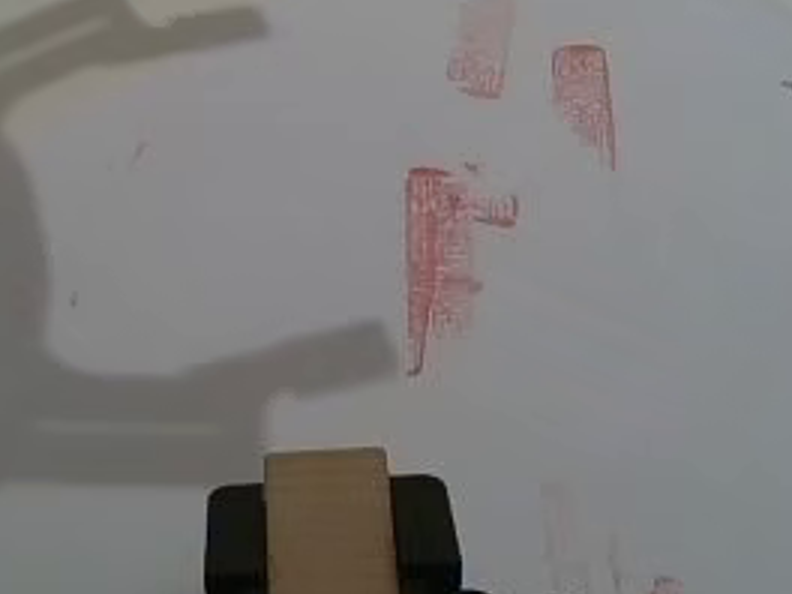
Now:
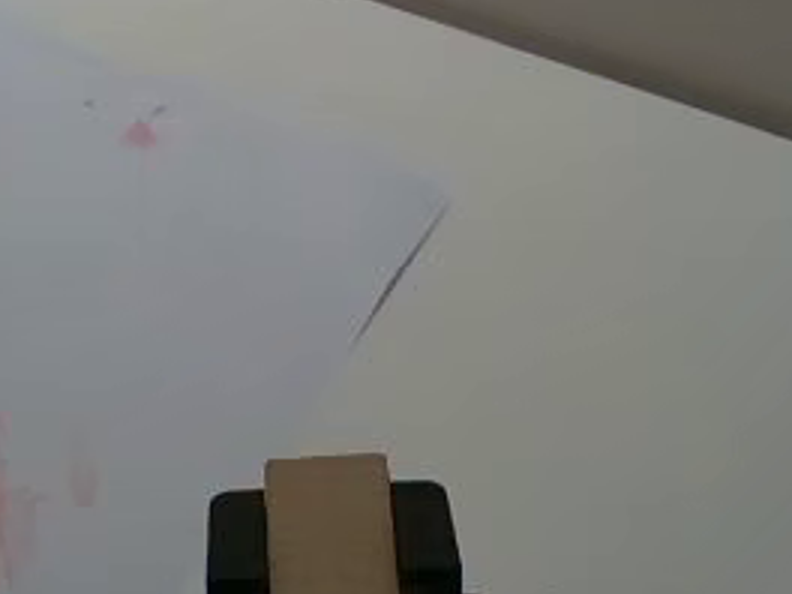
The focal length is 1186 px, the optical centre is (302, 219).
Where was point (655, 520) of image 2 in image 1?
out of view
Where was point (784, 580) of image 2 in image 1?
out of view
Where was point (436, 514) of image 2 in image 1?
on the gripper
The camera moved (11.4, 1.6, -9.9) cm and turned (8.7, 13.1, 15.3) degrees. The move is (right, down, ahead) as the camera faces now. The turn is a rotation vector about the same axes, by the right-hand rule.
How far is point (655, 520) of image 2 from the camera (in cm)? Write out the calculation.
In image 1: out of view, so can't triangulate
Depth ≈ 27.5 cm
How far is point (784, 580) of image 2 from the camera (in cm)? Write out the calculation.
In image 1: out of view, so can't triangulate
Depth ≈ 26.4 cm
